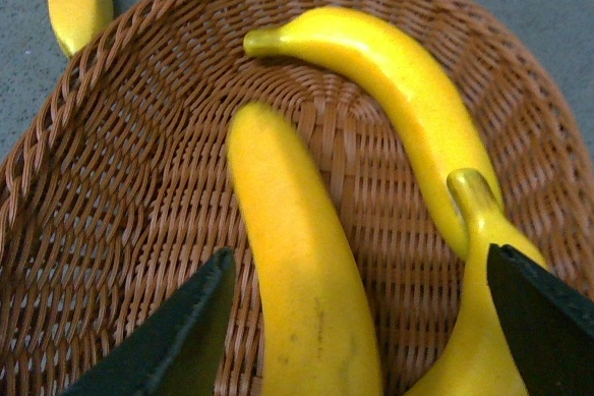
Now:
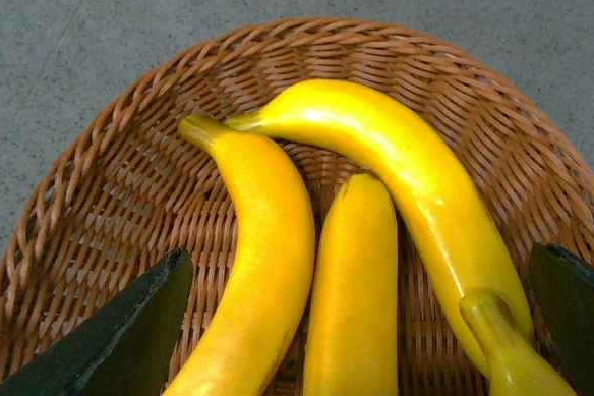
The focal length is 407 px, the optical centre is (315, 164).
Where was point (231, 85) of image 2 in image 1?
[255, 4]
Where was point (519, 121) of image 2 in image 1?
[504, 51]
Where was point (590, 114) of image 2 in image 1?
[561, 80]
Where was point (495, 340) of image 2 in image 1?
[475, 205]
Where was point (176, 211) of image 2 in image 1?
[192, 110]
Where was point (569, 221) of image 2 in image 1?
[539, 132]
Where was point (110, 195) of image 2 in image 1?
[139, 77]
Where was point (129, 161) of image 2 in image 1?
[159, 51]
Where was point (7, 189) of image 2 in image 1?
[30, 80]
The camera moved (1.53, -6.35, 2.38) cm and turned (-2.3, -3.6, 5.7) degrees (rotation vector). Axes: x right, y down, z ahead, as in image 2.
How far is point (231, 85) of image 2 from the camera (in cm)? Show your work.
Same point in image 1: (255, 4)
Lens distortion: small
Without the rotation = (255, 4) rotated by (2.3, 3.6, -5.7) degrees = (264, -8)
Parallax in y = -8 - 85 = -93 px
Pixels from centre = -8 - 164 = -172 px
Depth = (focal length * move down - pixels from centre * move ahead) / parallax = (407 * (-6.35) - (-172) * 2.38) / (-93) = (-2584.45 - (-409.36)) / (-93) = -2175.09 / (-93) = 23.4 cm
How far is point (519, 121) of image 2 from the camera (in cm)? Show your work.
Same point in image 1: (504, 51)
Lens distortion: small
Without the rotation = (504, 51) rotated by (2.3, 3.6, -5.7) degrees = (525, 9)
Parallax in y = 9 - 121 = -112 px
Pixels from centre = 9 - 164 = -155 px
Depth = (focal length * move down - pixels from centre * move ahead) / parallax = (407 * (-6.35) - (-155) * 2.38) / (-112) = (-2584.45 - (-368.9)) / (-112) = -2215.55 / (-112) = 19.8 cm
